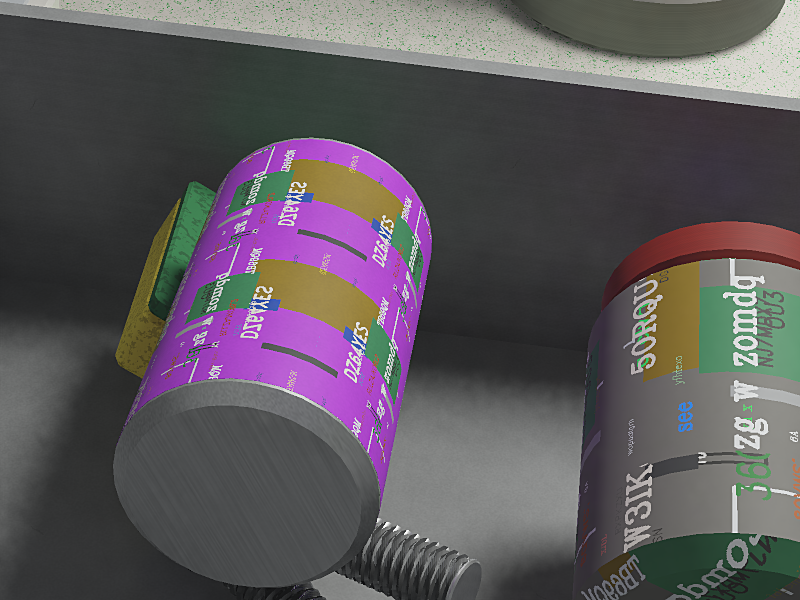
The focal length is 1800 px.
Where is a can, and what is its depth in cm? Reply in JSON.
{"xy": [280, 369], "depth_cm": 42.6}
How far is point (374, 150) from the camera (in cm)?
60.1
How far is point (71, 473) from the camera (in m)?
0.595
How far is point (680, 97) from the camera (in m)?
0.573
